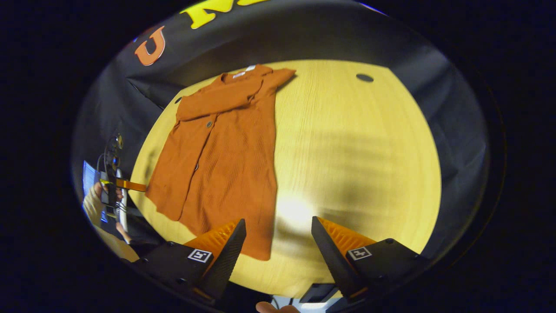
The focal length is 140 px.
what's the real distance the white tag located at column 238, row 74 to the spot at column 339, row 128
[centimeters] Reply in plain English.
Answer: Estimated: 45.0 centimeters.
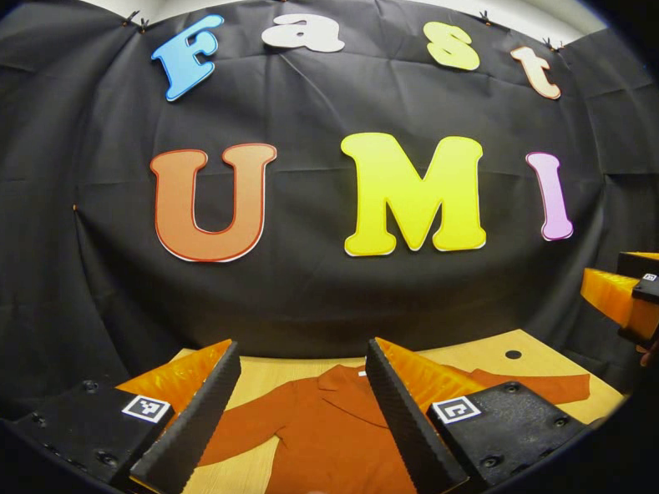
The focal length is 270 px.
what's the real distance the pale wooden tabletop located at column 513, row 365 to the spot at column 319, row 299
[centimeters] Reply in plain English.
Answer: Estimated: 59.3 centimeters.
